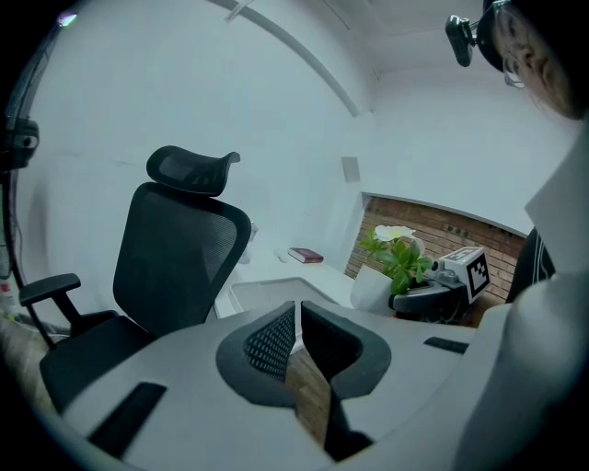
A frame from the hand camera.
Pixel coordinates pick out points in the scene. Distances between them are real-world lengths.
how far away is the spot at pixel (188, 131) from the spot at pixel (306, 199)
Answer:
About 750 millimetres
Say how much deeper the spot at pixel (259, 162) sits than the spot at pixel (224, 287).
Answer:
About 301 millimetres
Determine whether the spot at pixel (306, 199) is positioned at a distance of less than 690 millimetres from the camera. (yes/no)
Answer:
No
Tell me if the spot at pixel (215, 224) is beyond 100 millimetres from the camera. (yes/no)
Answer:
Yes
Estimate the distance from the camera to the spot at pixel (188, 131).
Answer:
About 409 millimetres
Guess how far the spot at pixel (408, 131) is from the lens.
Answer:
About 764 millimetres
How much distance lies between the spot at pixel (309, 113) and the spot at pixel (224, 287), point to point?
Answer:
About 1045 millimetres
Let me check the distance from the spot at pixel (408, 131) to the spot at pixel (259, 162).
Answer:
About 1174 millimetres
